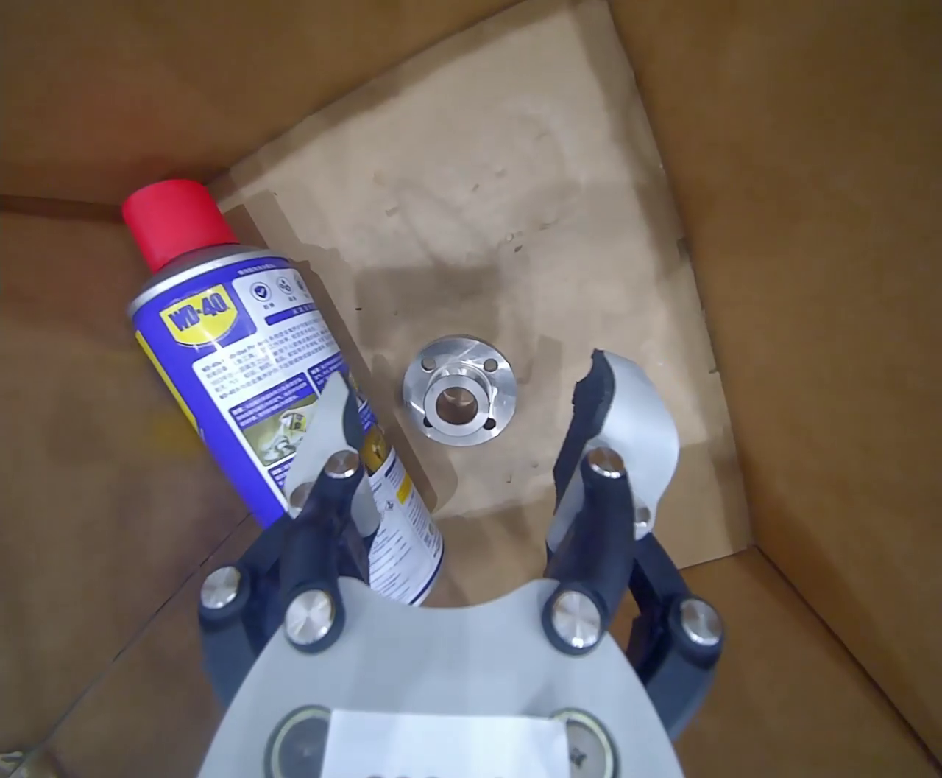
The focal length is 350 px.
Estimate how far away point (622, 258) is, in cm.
15.3
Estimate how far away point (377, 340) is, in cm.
17.3
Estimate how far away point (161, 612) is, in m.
0.107
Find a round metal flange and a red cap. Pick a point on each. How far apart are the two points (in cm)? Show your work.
Round metal flange: at (458, 400), depth ≈ 16.9 cm
Red cap: at (179, 220), depth ≈ 12.0 cm
Difference in the image plane ≈ 12.1 cm
Depth difference = 16.9 − 12.0 = 4.9 cm
Straight-line distance = √(difference in the image plane² + depth difference²) = √(12.1² + 4.9²) = 13.1 cm
